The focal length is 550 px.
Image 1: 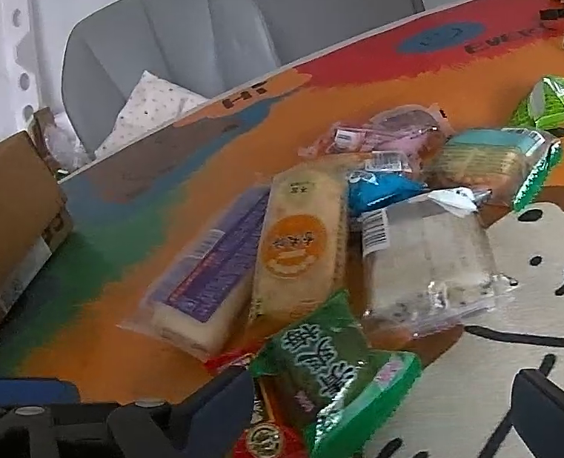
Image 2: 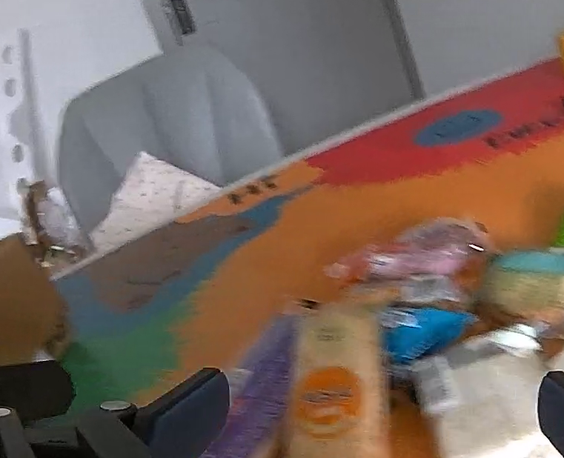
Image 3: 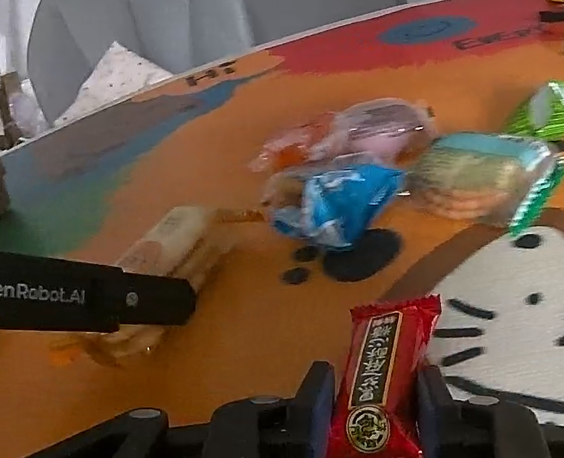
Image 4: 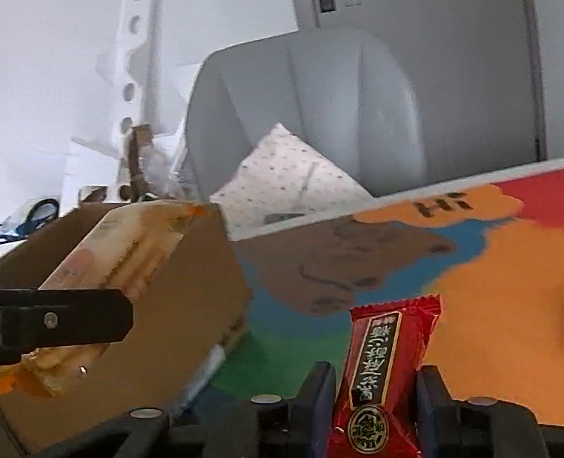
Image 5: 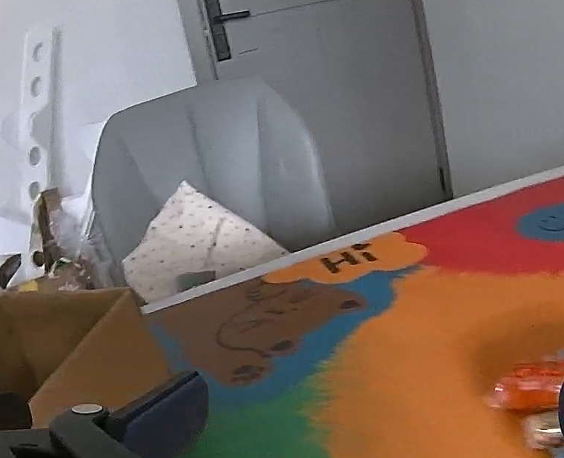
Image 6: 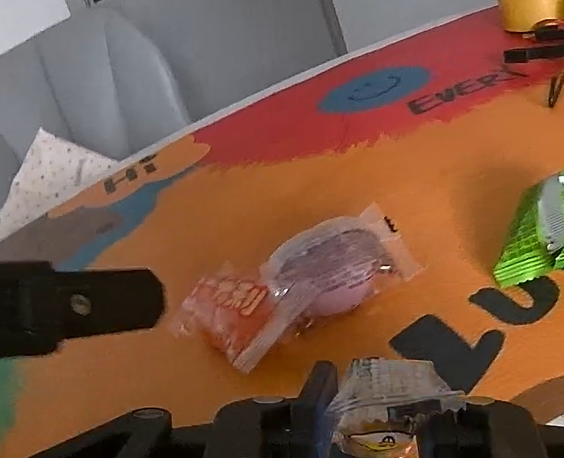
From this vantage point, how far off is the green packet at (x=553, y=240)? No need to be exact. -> About 0.18 m.
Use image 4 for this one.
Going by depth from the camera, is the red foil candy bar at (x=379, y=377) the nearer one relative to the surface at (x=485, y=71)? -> Yep.
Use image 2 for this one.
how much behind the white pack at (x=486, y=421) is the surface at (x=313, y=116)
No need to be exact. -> It's 1.89 m deeper.
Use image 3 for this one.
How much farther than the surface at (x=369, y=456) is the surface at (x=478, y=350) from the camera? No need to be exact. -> The surface at (x=478, y=350) sits 0.06 m further back.
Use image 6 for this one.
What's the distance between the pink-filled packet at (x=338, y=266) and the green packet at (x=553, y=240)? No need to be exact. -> About 0.08 m apart.
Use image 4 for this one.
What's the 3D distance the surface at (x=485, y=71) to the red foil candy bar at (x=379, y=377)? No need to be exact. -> About 2.01 m, straight-line.
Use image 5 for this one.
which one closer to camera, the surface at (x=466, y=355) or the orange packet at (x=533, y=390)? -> Should be the orange packet at (x=533, y=390).
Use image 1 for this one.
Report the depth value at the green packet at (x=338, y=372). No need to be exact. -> 0.18 m.
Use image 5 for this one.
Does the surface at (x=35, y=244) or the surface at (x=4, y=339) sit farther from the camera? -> The surface at (x=35, y=244) is further away.
